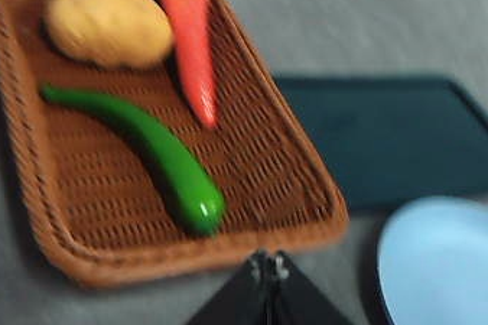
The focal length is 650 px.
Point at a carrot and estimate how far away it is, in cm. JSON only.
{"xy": [191, 39], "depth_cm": 51.2}
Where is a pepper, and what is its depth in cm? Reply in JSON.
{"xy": [175, 166], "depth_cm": 42.4}
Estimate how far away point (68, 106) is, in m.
0.46
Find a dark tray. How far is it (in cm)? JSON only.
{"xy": [403, 140], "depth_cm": 61.3}
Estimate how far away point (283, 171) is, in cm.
45.6
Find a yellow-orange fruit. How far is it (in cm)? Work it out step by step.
Position in the image: (109, 25)
Endpoints: (43, 10), (172, 39)
Apparent span = sqrt((172 - 43)^2 + (39 - 10)^2) = 132 px
Physical span: about 9.4 cm
Distance = focal length * physical span / apparent span = 650 * 9.4 / 132 = 46.3 cm
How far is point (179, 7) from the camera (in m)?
0.52
